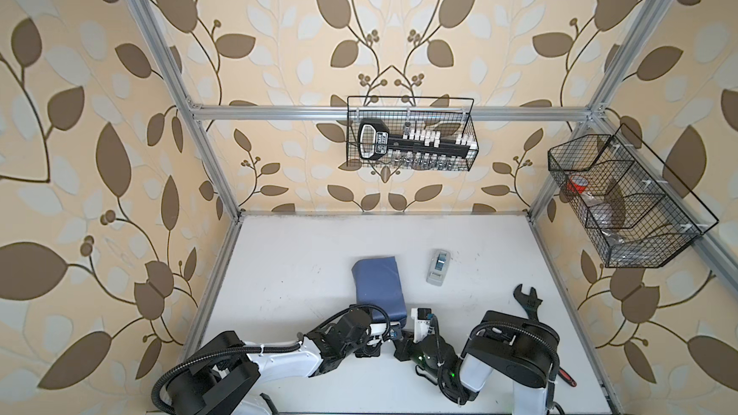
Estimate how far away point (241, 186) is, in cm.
117.9
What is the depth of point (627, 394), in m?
0.814
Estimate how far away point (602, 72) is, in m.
0.854
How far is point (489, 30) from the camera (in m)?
0.784
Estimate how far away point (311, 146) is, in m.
1.042
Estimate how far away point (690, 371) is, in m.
0.666
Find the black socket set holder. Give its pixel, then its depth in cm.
(375, 142), 85.8 cm
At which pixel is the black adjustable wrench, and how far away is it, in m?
(530, 303), 0.967 m
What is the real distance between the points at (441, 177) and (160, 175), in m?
0.879
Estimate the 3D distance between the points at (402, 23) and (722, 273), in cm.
84.6
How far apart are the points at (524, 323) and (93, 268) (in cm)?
83.3
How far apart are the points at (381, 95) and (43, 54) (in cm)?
71.2
